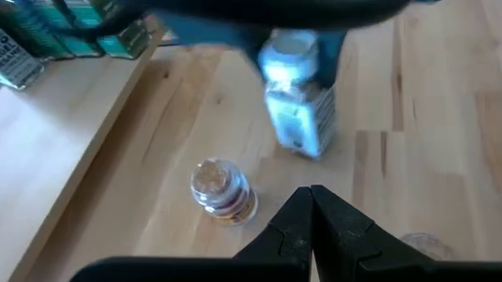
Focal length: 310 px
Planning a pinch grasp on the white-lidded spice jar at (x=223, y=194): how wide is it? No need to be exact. about 4 cm
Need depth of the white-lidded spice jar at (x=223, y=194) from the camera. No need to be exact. about 22 cm
